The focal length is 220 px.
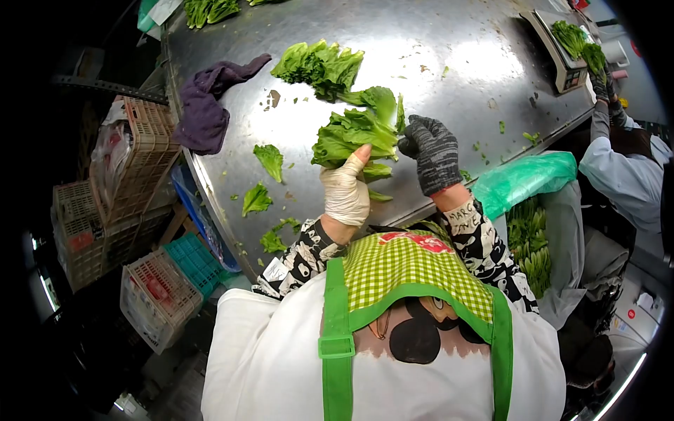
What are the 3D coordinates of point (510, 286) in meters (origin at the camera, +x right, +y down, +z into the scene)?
(0.242, 0.109, 0.240)

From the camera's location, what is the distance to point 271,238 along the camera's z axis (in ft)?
1.549

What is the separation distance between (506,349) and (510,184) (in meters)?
0.357

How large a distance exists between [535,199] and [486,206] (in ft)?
1.135

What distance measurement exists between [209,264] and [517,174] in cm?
161.2

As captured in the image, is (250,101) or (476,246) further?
(250,101)

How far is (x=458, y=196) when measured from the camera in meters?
0.278

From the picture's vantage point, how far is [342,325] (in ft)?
0.578

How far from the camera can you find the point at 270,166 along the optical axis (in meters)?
0.437

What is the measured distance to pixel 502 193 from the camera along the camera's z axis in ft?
1.166

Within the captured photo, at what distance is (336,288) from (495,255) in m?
0.253

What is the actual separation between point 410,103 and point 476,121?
0.171 m

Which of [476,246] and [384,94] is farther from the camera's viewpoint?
[384,94]

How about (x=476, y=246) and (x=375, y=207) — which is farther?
(x=375, y=207)

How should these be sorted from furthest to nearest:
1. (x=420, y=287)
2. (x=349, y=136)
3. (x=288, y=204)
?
(x=288, y=204) > (x=349, y=136) > (x=420, y=287)

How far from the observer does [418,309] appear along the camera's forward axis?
19.2 cm

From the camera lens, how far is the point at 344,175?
0.899 ft

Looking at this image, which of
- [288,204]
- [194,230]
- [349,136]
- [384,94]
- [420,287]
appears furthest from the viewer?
[194,230]

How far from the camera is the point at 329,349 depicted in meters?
0.154

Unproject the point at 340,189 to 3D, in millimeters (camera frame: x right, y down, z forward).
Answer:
(-11, -31, 279)

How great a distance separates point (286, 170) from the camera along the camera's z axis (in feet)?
1.478

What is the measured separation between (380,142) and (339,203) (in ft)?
0.335

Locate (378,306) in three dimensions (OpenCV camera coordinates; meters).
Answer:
(0.027, 0.086, 0.186)
